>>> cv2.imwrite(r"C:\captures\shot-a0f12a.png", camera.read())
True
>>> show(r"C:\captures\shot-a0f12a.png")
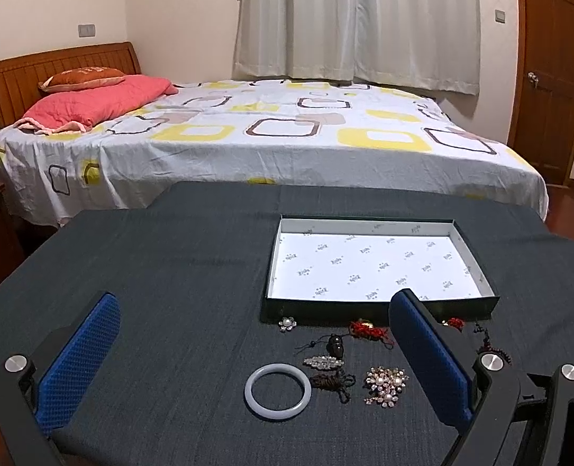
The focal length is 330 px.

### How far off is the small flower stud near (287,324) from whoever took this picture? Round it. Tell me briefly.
Close to 0.40 m.

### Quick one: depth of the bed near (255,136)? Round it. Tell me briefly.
Maybe 0.90 m.

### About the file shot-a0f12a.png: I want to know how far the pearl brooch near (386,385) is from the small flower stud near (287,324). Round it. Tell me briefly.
That's roughly 0.15 m.

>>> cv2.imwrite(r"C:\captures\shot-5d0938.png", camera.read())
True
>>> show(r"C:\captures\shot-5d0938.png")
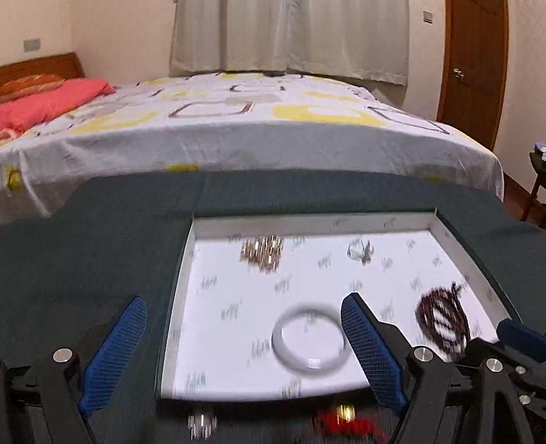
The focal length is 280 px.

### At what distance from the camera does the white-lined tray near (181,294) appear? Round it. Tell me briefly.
I'd estimate 0.24 m.

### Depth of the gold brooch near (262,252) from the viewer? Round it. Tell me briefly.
That's 0.30 m.

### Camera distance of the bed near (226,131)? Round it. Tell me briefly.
It's roughly 0.55 m from the lens.

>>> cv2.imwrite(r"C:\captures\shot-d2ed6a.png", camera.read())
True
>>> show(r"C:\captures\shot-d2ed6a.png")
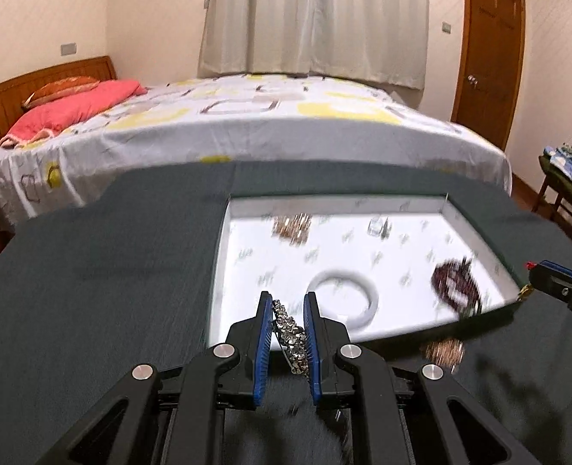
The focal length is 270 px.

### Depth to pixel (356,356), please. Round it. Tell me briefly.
Its depth is about 0.07 m.

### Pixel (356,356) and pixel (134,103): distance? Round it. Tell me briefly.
About 1.33 m apart.

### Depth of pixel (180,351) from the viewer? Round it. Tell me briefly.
Around 0.20 m.

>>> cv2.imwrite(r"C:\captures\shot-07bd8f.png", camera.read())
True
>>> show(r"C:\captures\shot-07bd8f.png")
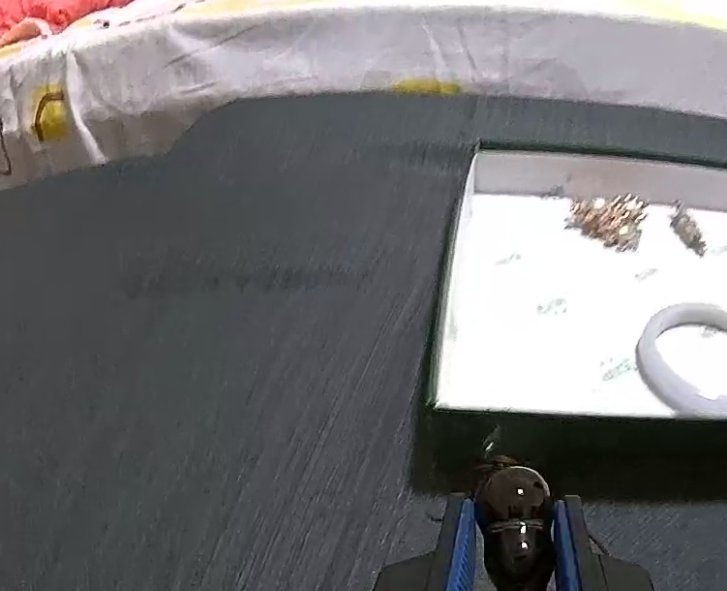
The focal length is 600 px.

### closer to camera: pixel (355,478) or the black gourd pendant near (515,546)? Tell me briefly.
The black gourd pendant near (515,546) is closer to the camera.

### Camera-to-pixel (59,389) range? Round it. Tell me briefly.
It's about 0.27 m away.

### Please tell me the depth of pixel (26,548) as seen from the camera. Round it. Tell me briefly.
Close to 0.20 m.

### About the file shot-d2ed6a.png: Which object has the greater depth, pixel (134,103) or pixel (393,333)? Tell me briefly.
It would be pixel (134,103).

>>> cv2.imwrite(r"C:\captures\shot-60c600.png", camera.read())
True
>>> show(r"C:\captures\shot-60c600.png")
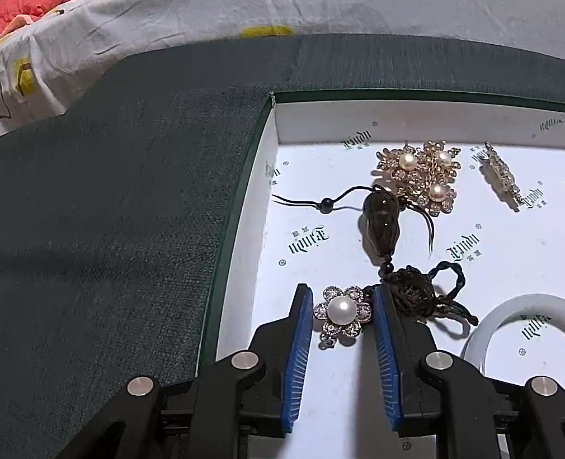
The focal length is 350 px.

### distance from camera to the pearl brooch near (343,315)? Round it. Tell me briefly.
The camera is 0.12 m from the pearl brooch near (343,315).

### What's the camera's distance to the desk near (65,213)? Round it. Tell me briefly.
The desk near (65,213) sits about 0.20 m away.

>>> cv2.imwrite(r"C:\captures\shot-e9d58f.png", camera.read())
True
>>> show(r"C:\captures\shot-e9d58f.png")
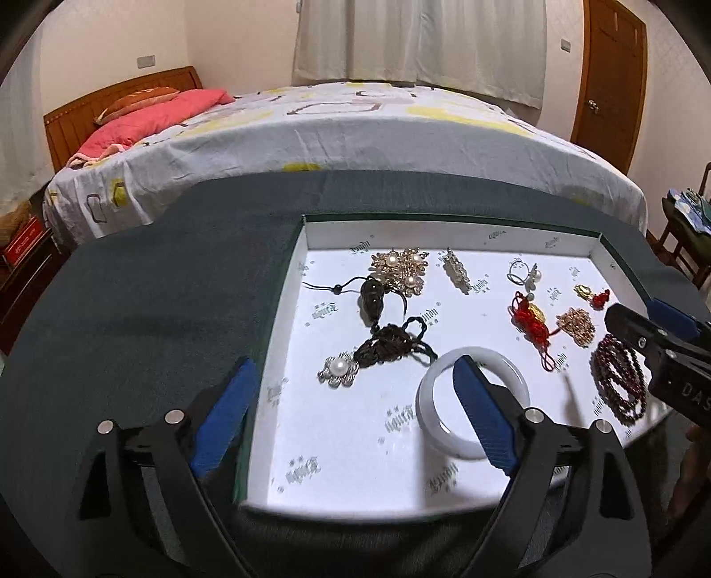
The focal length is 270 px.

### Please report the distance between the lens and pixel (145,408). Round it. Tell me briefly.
Roughly 0.13 m.

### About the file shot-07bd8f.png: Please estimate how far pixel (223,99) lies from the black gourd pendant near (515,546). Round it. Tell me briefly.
Looks like 0.67 m.

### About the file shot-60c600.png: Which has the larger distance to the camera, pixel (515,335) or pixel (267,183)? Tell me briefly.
Probably pixel (267,183).

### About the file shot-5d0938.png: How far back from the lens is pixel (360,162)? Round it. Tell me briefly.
I'd say 0.57 m.

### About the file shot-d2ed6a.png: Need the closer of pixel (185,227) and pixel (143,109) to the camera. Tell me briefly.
Pixel (185,227) is nearer.

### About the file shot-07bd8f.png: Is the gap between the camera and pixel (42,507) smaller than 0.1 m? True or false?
False.

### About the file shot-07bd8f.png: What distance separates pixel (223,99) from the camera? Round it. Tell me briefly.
It's roughly 0.68 m from the lens.

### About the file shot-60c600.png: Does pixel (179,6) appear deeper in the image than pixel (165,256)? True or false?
True.

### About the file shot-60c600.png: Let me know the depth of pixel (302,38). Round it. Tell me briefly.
Roughly 0.37 m.

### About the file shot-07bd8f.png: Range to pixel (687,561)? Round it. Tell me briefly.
It's 0.16 m away.

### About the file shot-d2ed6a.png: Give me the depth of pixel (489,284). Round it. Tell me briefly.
Looks like 0.25 m.

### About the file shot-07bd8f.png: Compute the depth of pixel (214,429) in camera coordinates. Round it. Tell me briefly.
It's roughly 0.24 m from the lens.

